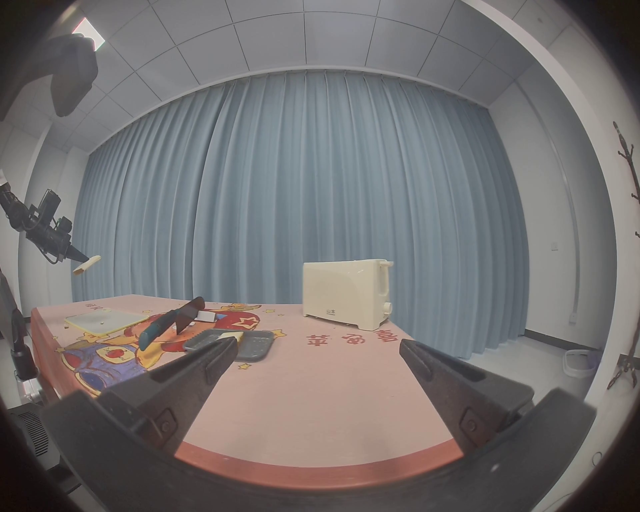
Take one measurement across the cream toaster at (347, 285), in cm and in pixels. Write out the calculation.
True span ≈ 15.1 cm
Endpoints: (347, 323), (348, 261)
Apparent span = √((348 - 347)² + (323 - 261)²) = 62 px
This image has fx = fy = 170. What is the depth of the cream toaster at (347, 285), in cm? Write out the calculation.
Distance from the camera = focal length · true span / apparent span = 170 · 15.1 / 62 = 41.4 cm
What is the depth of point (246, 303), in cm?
112.9
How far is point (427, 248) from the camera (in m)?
1.16
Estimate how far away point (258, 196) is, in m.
1.18
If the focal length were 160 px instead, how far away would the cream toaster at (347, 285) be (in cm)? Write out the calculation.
Distance from the camera = focal length · true span / apparent span = 160 · 15.1 / 62 = 39.0 cm
